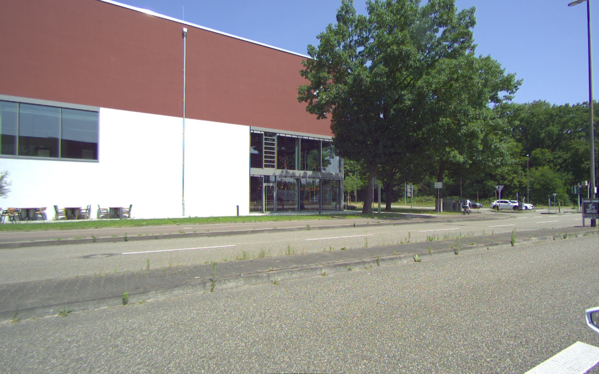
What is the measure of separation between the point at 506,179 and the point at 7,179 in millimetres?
79624

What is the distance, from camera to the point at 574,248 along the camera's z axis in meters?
8.24

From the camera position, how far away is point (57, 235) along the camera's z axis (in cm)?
1064

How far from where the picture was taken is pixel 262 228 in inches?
563

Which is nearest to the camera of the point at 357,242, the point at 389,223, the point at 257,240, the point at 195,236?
the point at 357,242

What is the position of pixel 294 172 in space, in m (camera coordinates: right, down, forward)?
(-0.66, -1.46, 28.35)

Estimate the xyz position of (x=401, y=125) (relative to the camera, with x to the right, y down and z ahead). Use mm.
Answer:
(7502, -4607, 23144)

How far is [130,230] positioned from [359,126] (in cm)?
1533

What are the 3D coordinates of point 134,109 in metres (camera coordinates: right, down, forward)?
(-11.85, -5.43, 21.76)

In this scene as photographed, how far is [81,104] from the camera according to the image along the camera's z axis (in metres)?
20.2

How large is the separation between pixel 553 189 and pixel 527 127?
22.3 metres

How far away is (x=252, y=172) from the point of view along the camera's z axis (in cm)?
2638

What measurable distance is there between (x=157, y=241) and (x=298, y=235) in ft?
16.5

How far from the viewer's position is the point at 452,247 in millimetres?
7425

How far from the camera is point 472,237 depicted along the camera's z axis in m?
8.74

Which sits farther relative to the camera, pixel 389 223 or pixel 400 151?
pixel 400 151

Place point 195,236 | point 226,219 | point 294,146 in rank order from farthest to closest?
point 294,146, point 226,219, point 195,236

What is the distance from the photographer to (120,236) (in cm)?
1133

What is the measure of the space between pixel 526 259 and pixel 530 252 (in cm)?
100

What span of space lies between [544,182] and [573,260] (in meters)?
70.8

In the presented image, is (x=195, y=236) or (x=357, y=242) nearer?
(x=357, y=242)

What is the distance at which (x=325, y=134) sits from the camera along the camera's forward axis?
30107mm

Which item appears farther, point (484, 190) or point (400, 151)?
point (484, 190)
